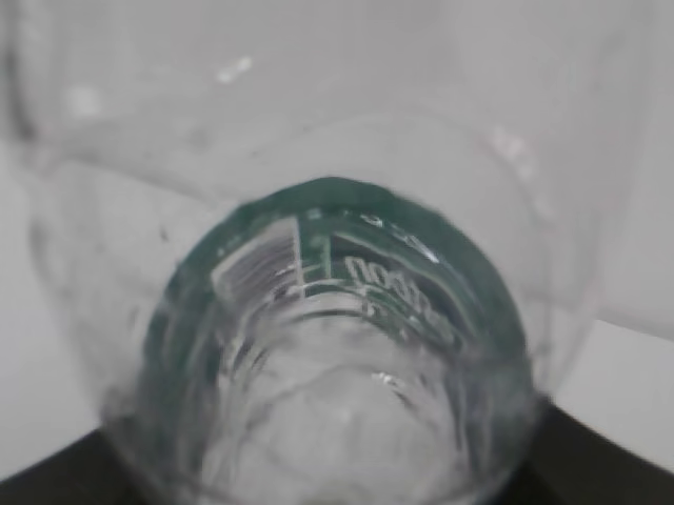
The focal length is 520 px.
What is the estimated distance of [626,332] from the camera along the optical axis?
44.4 centimetres

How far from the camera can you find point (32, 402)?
352 mm

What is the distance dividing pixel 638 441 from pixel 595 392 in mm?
42

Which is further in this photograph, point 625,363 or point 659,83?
point 625,363

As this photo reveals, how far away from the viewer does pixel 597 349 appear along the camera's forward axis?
16.74 inches

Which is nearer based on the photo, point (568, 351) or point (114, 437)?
point (114, 437)

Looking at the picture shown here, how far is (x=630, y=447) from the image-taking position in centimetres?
35.2

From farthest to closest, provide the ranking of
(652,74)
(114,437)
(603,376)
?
(603,376) → (652,74) → (114,437)

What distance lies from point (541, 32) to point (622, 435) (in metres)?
0.283

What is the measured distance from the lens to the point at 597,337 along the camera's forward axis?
437mm

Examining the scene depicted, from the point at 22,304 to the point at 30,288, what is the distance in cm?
1.9

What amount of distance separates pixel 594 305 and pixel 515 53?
0.231 meters

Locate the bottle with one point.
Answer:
[337, 348]

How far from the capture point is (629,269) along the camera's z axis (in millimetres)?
427

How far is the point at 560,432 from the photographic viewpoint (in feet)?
0.246

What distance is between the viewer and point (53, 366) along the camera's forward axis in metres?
0.378

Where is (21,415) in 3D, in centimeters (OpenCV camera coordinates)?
(-21.0, 12.0, 34.3)

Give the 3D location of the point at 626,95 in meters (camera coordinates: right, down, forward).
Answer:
(0.199, -0.096, 0.361)
